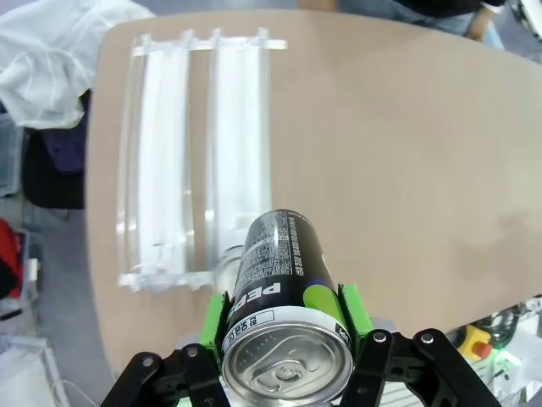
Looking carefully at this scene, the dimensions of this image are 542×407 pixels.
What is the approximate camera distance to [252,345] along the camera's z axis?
10.0 centimetres

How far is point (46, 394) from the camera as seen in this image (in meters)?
1.08

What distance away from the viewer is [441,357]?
8.3 cm

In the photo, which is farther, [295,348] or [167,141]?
[167,141]

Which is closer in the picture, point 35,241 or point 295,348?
point 295,348

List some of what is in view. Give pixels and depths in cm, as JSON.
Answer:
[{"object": "can", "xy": [284, 255], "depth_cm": 14.7}, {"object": "dispenser", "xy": [162, 153], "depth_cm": 42.6}]

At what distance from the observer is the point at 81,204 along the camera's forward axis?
89.4 cm

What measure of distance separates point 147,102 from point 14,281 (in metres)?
1.24

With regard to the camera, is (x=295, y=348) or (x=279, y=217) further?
(x=279, y=217)

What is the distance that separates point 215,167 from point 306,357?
0.36m

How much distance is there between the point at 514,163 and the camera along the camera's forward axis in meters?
0.50

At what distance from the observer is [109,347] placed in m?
0.42

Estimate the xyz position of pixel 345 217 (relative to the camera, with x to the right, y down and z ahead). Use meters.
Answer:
(0.113, 0.014, 0.460)

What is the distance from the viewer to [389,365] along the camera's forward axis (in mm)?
94

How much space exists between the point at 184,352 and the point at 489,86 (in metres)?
0.71

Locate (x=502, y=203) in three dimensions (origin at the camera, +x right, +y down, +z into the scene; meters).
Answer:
(0.465, -0.009, 0.496)

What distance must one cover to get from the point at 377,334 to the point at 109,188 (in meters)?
0.44

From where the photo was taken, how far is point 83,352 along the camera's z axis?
4.017 feet
